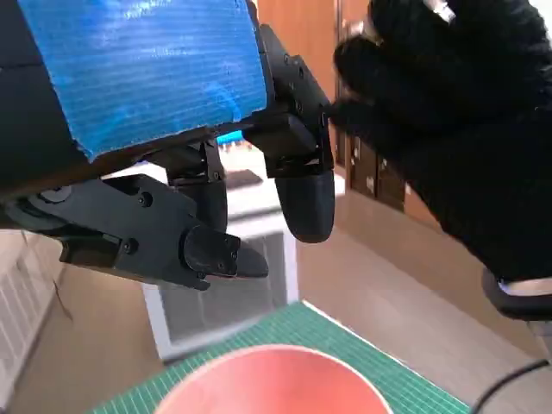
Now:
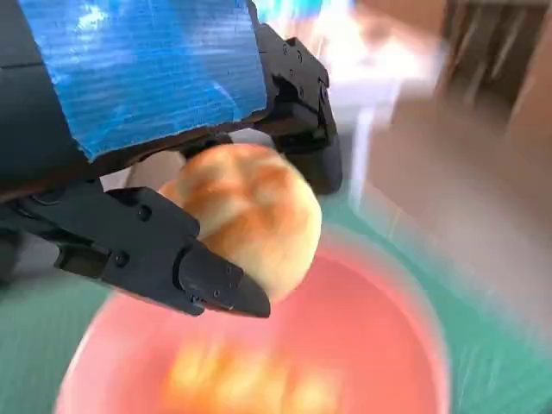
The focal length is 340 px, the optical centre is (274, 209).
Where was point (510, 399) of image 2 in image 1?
out of view
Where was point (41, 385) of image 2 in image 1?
out of view
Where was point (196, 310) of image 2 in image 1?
on the gripper
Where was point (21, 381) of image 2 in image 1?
out of view
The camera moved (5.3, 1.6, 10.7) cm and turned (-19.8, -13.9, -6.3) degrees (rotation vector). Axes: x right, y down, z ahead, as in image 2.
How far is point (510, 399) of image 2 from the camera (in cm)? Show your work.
In image 1: out of view, so can't triangulate
Depth by eye ~ 22.9 cm
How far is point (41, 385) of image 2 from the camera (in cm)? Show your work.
In image 1: out of view, so can't triangulate
Depth by eye ~ 25.8 cm
